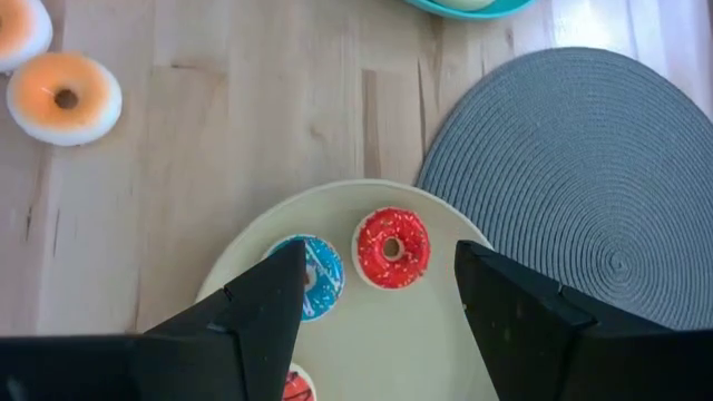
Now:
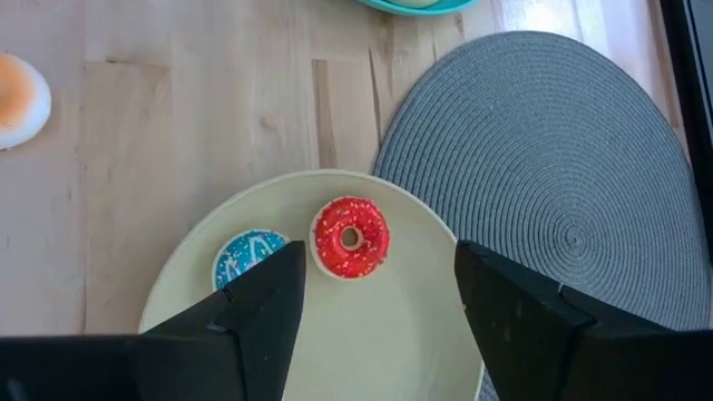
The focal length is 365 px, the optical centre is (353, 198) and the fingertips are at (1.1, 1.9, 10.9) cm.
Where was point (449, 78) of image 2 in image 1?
[496, 93]
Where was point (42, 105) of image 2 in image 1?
[113, 105]
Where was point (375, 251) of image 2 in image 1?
[416, 263]
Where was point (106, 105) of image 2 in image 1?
[168, 107]
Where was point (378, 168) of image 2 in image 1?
[421, 180]
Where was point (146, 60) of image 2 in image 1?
[206, 67]
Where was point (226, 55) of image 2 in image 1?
[281, 63]
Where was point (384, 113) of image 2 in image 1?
[430, 125]
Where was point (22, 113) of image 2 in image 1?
[94, 112]
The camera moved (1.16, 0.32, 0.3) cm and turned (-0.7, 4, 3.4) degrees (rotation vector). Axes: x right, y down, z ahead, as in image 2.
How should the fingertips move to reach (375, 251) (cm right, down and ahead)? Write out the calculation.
Match in image 1: (416, 263)
Lens distortion: small
Corrected for the turn = (416, 263) rotated by (0.7, -4, -3.4) degrees = (393, 255)
Disparity in x = 393 − 375 = 18 px
Pixels from centre = 393 − 353 = 40 px
Depth = (focal length × move right − pixels from centre × move ahead) ÷ disparity = (365 × 1.16 − 40 × 0.3) ÷ 18 = (423.4 − 12) ÷ 18 = 411.4 ÷ 18 = 22.9 cm
Right of the camera = (x − centre x) × depth ÷ focal length = (375 − 353) × 22.9 ÷ 365 = 1.4 cm
Down from the camera = (y − centre y) × depth ÷ focal length = (251 − 198) × 22.9 ÷ 365 = 3.3 cm
From the fingertips = (right, down, depth) − fingertips = (1.4, 3.3, 22.9) − (1.1, 1.9, 10.9) = (0.3, 1.4, 12.0) cm
Is that point where the fingertips would close? no
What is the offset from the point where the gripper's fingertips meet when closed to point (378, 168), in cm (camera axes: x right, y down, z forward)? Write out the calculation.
Match in image 1: (421, 180)
Lens distortion: small
Corrected for the turn = (421, 180) rotated by (0.7, -4, -3.4) degrees = (394, 173)
Disparity in x = 394 − 378 = 16 px
Pixels from centre = 394 − 353 = 41 px
Depth = (focal length × move right − pixels from centre × move ahead) ÷ disparity = (365 × 1.16 − 41 × 0.3) ÷ 16 = (423.4 − 12.3) ÷ 16 = 411.1 ÷ 16 = 25.7 cm
Right of the camera = (x − centre x) × depth ÷ focal length = (378 − 353) × 25.7 ÷ 365 = 1.8 cm
Down from the camera = (y − centre y) × depth ÷ focal length = (168 − 198) × 25.7 ÷ 365 = -2.1 cm
From the fingertips = (right, down, depth) − fingertips = (1.8, -2.1, 25.7) − (1.1, 1.9, 10.9) = (0.7, -4.0, 14.8) cm
Is that point where the fingertips would close? no
